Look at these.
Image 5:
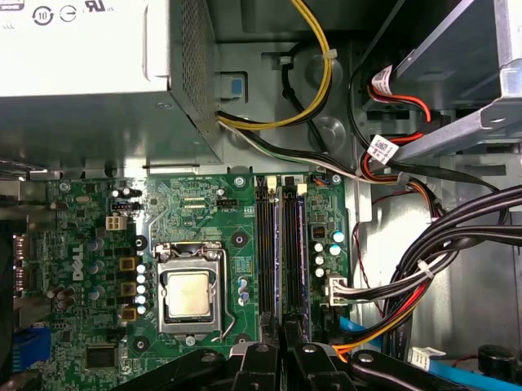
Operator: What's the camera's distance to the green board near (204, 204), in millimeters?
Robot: About 243 mm
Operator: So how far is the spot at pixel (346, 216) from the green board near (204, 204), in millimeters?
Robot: About 109 mm
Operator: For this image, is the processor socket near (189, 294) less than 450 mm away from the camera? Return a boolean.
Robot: True
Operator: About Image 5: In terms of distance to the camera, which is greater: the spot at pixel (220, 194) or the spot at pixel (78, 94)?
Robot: The spot at pixel (220, 194)
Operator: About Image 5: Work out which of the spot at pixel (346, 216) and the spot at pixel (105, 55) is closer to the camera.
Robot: The spot at pixel (105, 55)
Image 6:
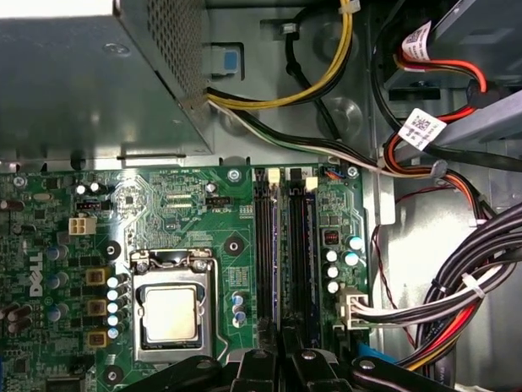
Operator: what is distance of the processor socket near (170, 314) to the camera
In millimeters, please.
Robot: About 195 mm
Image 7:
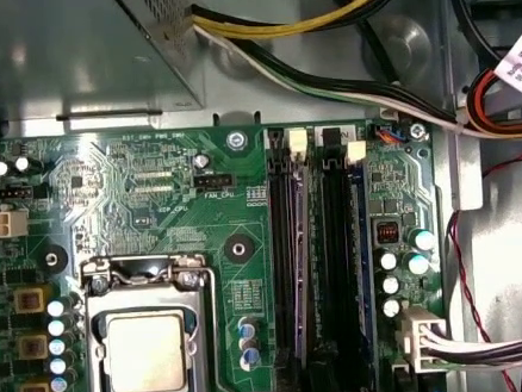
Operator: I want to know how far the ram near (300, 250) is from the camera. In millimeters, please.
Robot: About 177 mm
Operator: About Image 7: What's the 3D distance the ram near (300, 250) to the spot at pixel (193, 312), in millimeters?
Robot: About 49 mm
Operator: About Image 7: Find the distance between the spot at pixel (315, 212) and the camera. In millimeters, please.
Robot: About 179 mm
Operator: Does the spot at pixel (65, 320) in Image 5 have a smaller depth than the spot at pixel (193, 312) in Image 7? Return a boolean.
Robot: False
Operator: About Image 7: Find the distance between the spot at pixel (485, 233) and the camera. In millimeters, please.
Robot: About 203 mm
